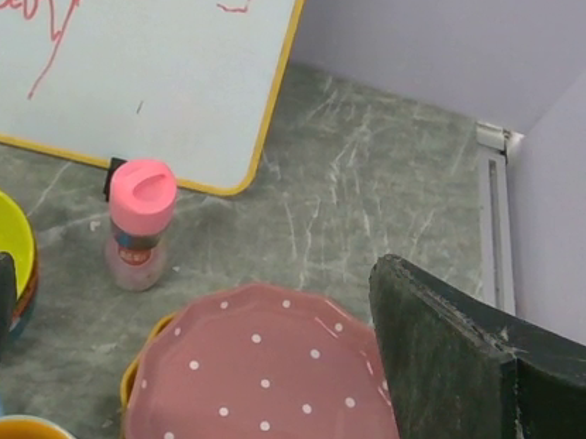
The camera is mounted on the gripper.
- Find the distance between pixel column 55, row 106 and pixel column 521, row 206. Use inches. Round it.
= 18
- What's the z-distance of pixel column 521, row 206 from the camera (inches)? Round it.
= 26
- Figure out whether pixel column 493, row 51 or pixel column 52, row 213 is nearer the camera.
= pixel column 52, row 213
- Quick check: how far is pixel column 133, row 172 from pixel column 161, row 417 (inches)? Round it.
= 7
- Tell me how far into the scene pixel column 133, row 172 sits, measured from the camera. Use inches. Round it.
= 15
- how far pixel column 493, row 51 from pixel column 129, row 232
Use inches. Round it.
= 16
